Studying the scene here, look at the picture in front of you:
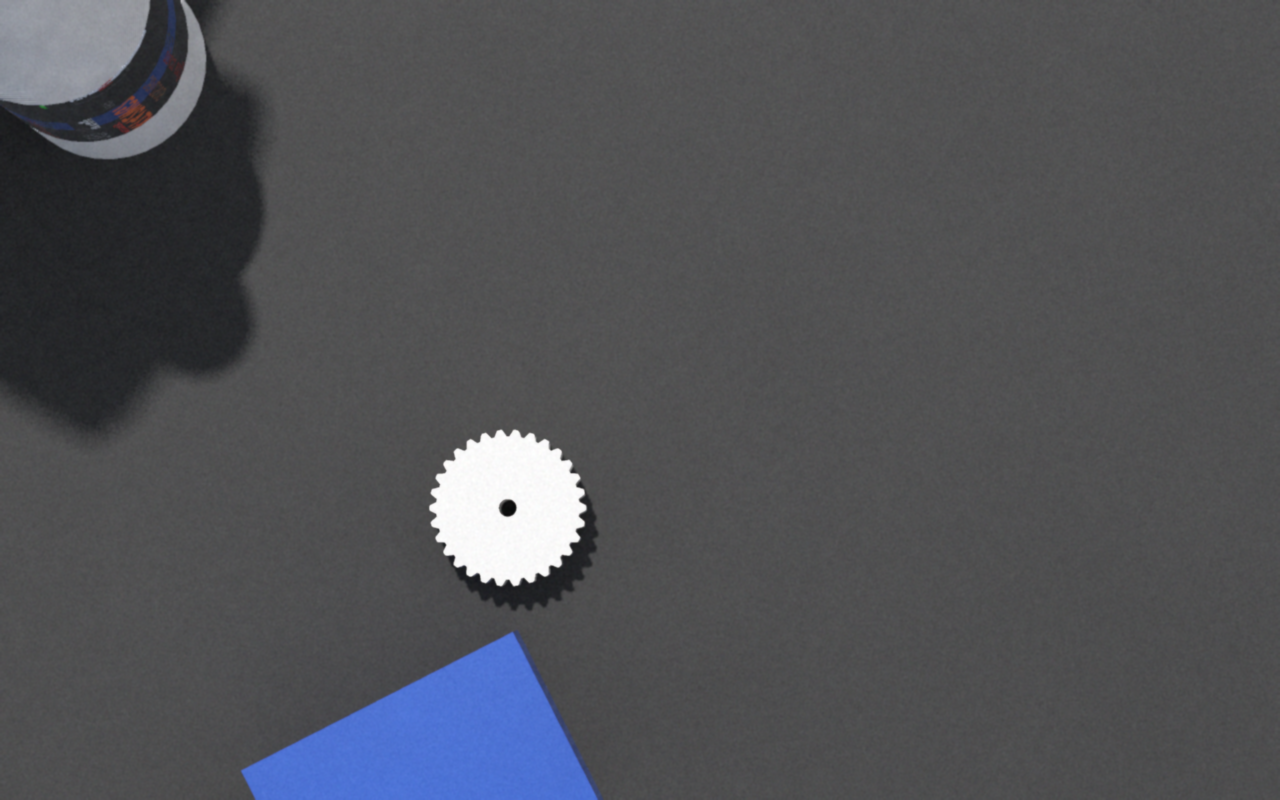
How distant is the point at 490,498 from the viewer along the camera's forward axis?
3.178 ft

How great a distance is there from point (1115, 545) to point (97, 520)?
0.309 meters

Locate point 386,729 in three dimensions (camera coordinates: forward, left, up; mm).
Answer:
(946, 74, -96)

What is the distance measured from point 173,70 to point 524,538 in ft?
0.563

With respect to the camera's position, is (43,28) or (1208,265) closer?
(43,28)

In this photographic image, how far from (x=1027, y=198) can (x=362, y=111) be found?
0.672 ft

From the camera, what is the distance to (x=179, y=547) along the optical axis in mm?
988

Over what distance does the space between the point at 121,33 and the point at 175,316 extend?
153mm

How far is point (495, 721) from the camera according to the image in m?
0.946

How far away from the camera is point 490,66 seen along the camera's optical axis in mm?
996

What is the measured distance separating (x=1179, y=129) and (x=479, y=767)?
0.288m

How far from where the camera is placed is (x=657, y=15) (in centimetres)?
99.7

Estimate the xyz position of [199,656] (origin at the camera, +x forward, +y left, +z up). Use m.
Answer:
(0.986, 0.133, -0.078)

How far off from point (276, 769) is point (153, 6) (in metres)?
0.224

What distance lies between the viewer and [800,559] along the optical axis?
3.242 ft

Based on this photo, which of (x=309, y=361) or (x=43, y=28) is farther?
(x=309, y=361)

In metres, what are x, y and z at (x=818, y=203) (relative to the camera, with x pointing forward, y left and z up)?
(0.994, -0.054, 0.060)

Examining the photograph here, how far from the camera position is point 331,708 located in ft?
3.233

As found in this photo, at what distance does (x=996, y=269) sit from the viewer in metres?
0.993

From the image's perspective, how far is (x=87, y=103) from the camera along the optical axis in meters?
0.891
